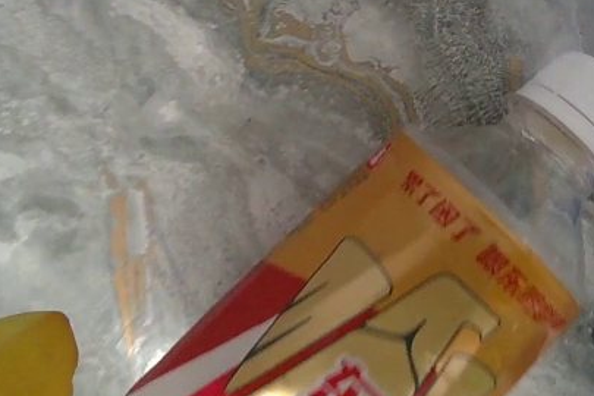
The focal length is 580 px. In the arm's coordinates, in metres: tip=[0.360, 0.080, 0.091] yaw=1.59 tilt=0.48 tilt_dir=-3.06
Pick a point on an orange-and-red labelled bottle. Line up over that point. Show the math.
Orange-and-red labelled bottle: at (360, 346)
Spot straight below the gripper: (362, 314)
Offset right in the image ≈ 0.000 m
Offset up in the image ≈ -0.006 m
Image right, in the arm's axes = (cos(yaw), sin(yaw)) = (cos(1.59), sin(1.59)) = (-0.019, 1.000)
Image up, in the arm's axes = (-sin(yaw), cos(yaw)) = (-1.000, -0.019)
Move = offset right * image right + offset up * image up = 0.000 * (-0.019, 1.000) + (-0.006) * (-1.000, -0.019) = (0.006, 0.000) m
Target = tip + move = (0.360, 0.080) + (0.006, 0.000) = (0.366, 0.080) m
Distance to move = sqrt(0.006^2 + 0.000^2) = 0.006 m
Lined up already (within 0.02 m)? 0.006 < 0.02, so yes
